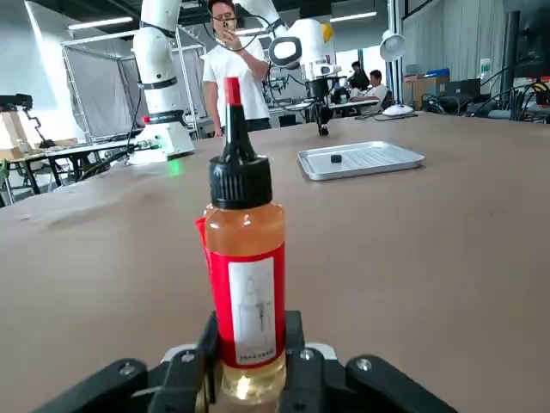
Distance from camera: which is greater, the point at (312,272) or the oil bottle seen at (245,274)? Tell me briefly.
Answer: The point at (312,272) is the farther one.
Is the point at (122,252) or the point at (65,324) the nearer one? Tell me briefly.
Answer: The point at (65,324).
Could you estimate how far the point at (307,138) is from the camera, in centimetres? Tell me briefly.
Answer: Around 110.8 centimetres.
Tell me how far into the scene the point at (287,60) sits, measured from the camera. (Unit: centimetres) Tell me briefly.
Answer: About 92.8 centimetres from the camera.
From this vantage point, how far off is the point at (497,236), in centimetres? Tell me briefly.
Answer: Looks like 28.0 centimetres.
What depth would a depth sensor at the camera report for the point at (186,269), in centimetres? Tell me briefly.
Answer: The depth is 30.0 centimetres.
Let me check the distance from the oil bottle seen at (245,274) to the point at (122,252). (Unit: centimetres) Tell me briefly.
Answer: Straight line: 29.1 centimetres.
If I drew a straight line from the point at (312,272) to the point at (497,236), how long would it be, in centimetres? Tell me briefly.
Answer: About 16.2 centimetres.
